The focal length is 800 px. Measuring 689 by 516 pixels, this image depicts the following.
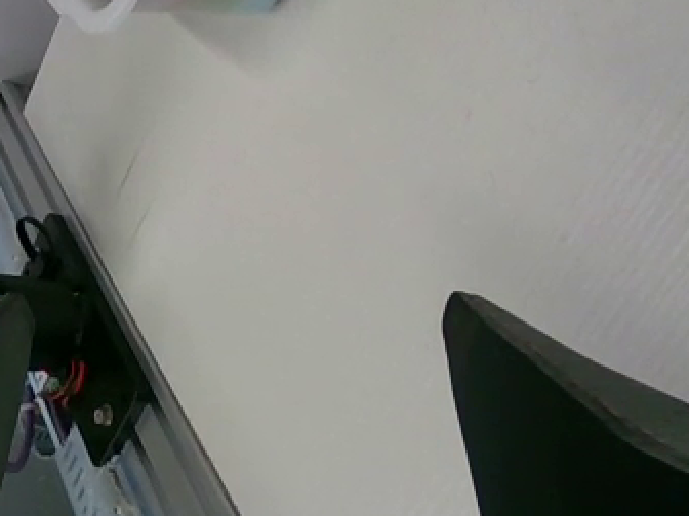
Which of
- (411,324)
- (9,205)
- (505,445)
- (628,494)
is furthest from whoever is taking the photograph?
(9,205)

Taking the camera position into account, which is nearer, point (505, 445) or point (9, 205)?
point (505, 445)

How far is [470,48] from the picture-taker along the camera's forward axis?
335 millimetres

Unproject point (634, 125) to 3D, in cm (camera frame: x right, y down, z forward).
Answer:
(9.7, -4.5, 28.2)

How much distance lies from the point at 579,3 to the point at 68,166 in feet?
1.39

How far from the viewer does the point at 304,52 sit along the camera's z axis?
410 mm

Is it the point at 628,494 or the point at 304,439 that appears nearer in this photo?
the point at 628,494

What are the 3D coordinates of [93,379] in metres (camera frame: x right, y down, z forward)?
(-0.161, 0.078, 0.500)

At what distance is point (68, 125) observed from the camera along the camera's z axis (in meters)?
0.61

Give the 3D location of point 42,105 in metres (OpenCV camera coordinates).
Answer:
(-0.258, -0.130, 0.651)

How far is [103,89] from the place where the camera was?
57.0 centimetres

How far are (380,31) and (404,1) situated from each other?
0.059 feet

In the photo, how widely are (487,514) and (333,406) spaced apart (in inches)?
9.27

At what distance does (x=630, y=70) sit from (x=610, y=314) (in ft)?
0.28

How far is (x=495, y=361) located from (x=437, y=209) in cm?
21.4

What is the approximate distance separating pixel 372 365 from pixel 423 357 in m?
0.03

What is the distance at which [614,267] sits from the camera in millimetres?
282

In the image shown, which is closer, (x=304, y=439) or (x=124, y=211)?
(x=304, y=439)

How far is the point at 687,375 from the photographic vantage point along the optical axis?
262 millimetres

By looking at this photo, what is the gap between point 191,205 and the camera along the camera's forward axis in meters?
0.47

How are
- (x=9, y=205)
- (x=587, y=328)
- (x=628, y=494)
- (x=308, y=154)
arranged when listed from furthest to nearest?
(x=9, y=205), (x=308, y=154), (x=587, y=328), (x=628, y=494)

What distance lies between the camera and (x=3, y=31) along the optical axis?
2.249ft

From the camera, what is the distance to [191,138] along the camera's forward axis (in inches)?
18.77
